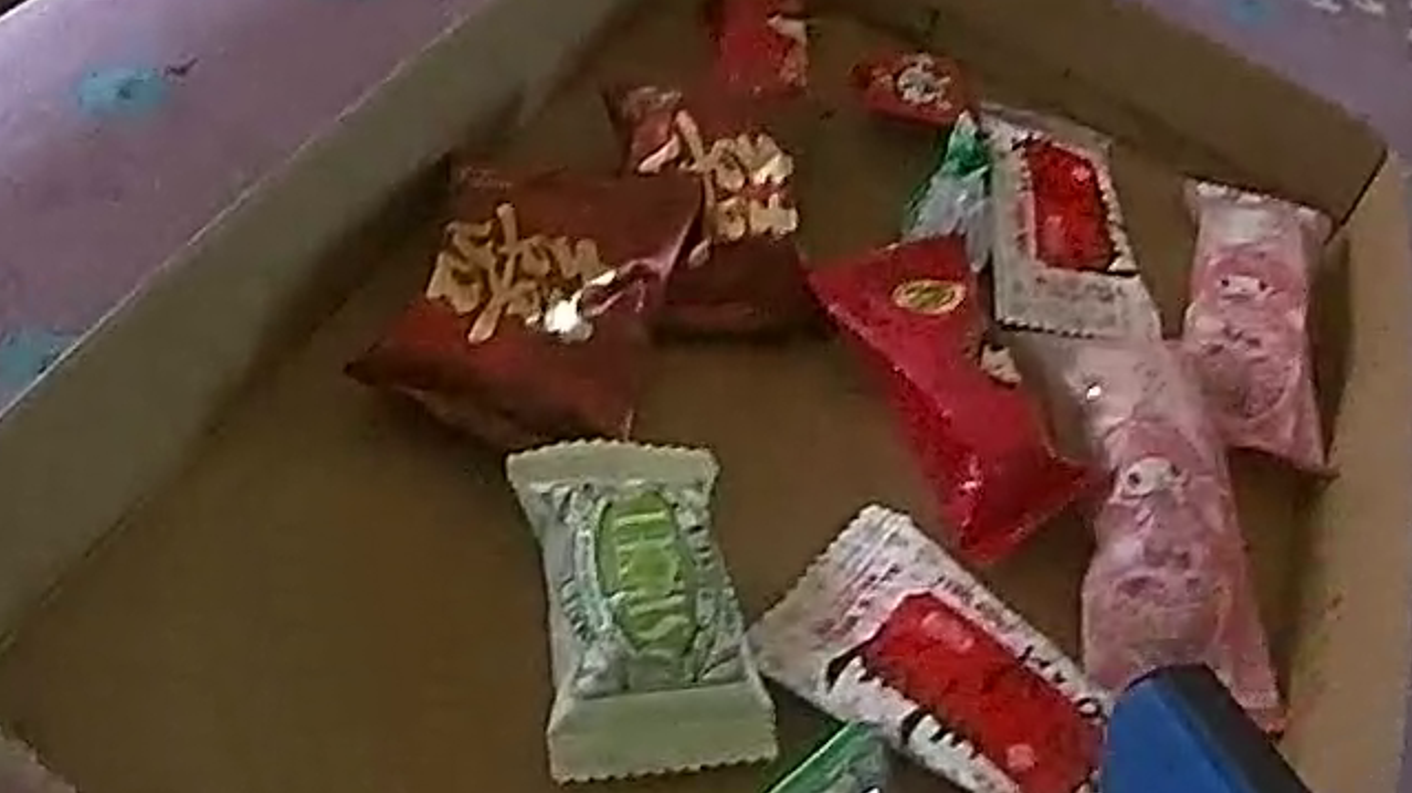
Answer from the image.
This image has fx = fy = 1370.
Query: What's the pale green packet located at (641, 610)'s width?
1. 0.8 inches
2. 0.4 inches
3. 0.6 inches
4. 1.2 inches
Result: 4. 1.2 inches
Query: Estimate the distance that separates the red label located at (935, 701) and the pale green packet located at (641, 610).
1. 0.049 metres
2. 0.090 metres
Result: 1. 0.049 metres
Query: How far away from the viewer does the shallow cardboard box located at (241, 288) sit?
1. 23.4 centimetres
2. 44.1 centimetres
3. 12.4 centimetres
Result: 1. 23.4 centimetres
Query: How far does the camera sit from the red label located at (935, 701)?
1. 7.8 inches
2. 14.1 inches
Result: 1. 7.8 inches
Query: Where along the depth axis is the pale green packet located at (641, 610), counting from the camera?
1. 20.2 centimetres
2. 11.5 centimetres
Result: 1. 20.2 centimetres
